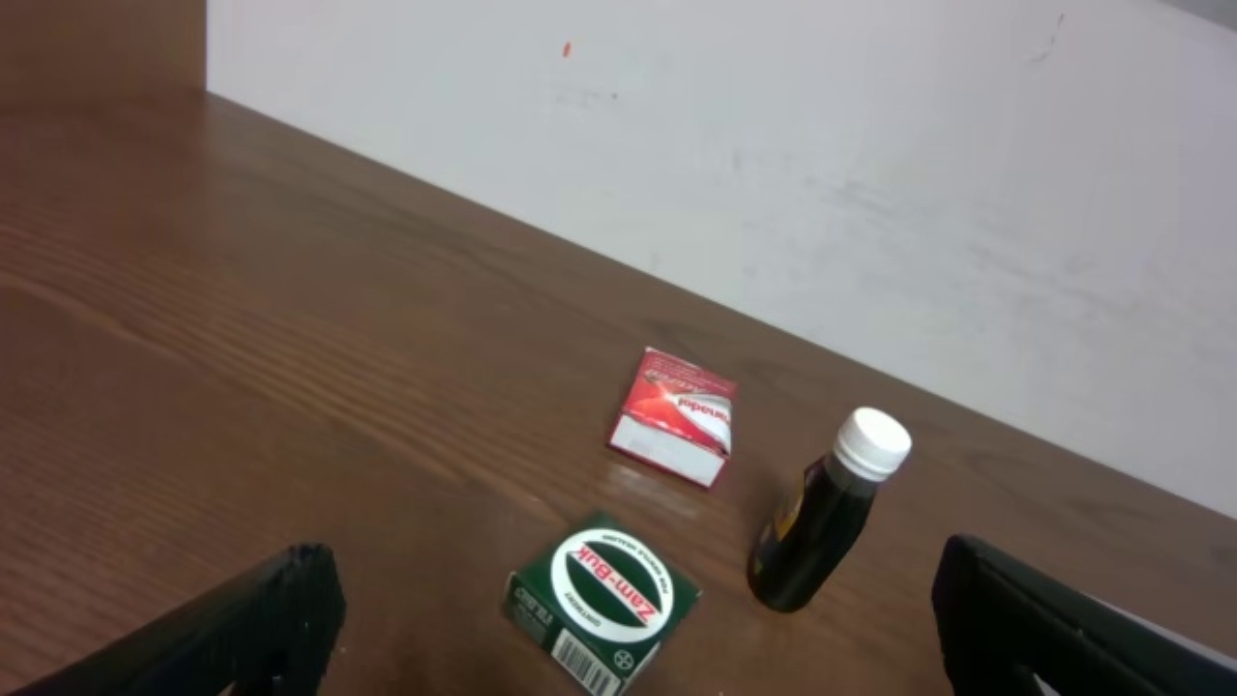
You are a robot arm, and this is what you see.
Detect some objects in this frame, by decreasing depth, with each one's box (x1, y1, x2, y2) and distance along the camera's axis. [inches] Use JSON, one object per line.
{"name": "red and white box", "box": [609, 348, 736, 487], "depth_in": 14.7}
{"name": "dark bottle with white cap", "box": [748, 408, 910, 613], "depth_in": 11.7}
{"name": "green Zam-Buk box", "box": [504, 512, 702, 696], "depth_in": 10.1}

